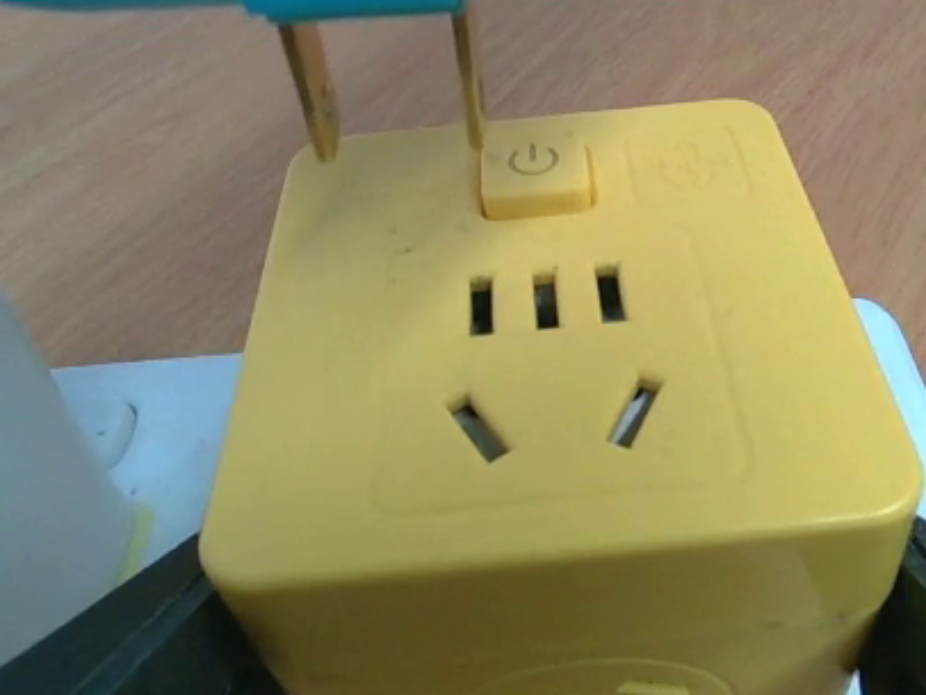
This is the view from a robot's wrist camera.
In this photo, the way the plug at 562,509 must go, left or right, to reach the long white power strip at 151,415 is left.
Pushing the plug at 562,509 to the long white power strip at 151,415 moves it, in depth from the camera, farther
